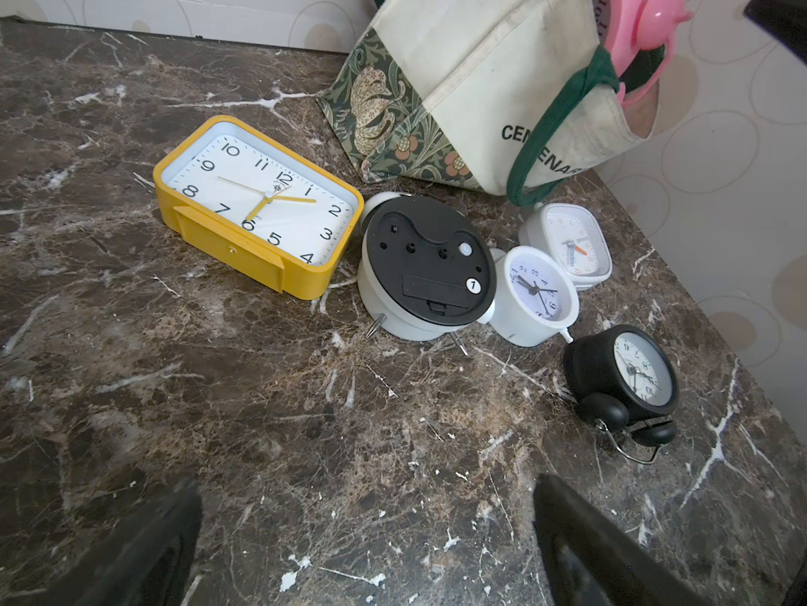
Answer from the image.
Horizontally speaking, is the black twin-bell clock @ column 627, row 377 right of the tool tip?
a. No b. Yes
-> b
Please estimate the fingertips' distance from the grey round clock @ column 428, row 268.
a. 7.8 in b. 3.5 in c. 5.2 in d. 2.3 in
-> a
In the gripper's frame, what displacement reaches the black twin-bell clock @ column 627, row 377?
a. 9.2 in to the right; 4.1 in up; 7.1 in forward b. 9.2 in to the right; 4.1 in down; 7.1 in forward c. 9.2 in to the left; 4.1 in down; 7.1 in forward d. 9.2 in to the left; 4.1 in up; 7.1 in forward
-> b
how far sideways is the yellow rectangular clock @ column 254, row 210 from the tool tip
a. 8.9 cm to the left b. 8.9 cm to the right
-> a
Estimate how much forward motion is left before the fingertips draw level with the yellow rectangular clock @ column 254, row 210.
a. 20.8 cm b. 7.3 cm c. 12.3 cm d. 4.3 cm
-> a
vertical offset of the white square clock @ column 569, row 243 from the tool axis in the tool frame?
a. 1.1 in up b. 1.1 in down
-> b
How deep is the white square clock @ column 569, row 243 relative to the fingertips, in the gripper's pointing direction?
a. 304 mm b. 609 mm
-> a
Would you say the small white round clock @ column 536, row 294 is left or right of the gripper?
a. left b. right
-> b
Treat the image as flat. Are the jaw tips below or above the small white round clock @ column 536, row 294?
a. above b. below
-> b
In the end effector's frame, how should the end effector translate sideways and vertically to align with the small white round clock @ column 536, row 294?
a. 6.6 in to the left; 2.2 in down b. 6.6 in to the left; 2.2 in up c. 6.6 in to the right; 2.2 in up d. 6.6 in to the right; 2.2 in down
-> d
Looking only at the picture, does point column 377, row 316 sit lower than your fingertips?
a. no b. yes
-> a
